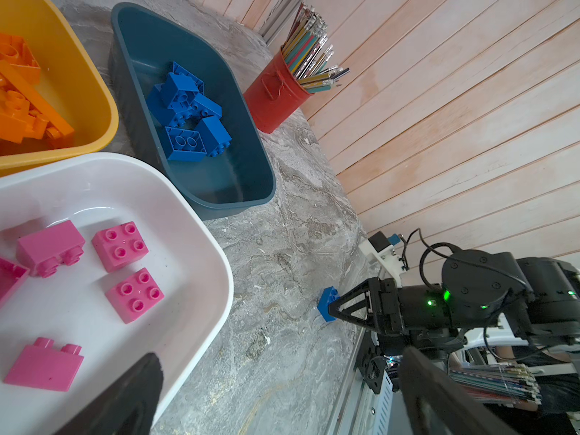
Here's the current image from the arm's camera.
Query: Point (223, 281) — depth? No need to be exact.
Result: About 229mm
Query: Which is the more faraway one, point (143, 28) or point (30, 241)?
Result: Point (143, 28)
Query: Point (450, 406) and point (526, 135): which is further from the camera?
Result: Point (526, 135)
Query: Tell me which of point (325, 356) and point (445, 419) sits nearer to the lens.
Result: Point (445, 419)
